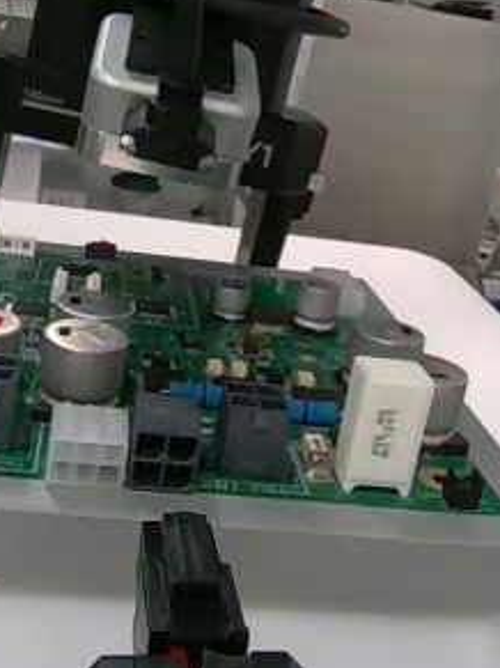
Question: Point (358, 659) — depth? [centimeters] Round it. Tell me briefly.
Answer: Point (358, 659) appears at a camera distance of 18 centimeters.

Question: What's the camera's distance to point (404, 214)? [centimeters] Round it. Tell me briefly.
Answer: From the lens, point (404, 214) is about 189 centimeters away.

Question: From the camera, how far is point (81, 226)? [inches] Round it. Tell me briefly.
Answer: The camera is separated from point (81, 226) by 33 inches.

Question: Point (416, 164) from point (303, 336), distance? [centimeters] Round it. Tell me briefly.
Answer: The actual distance between point (416, 164) and point (303, 336) is close to 168 centimeters.

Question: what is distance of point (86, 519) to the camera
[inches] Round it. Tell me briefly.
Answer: The distance from the camera to point (86, 519) is 6 inches.

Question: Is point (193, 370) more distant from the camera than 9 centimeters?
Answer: Yes.

